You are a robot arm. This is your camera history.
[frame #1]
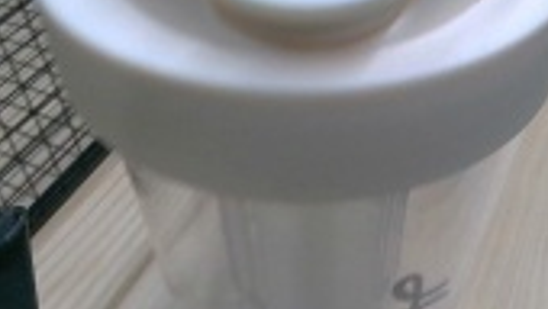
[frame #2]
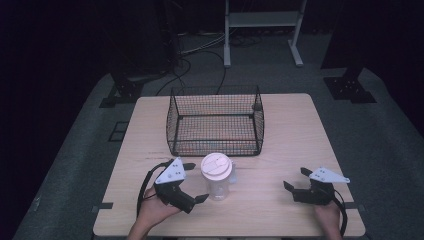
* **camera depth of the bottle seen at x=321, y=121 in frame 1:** 8.6 centimeters
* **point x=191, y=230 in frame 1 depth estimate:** 12.1 centimeters
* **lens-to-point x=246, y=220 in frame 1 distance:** 11.1 centimeters
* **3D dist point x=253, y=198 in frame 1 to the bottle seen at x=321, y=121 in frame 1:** 1.7 centimeters
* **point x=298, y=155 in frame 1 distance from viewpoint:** 8.9 centimeters
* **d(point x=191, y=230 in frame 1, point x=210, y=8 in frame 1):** 4.7 centimeters
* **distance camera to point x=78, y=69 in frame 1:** 9.6 centimeters
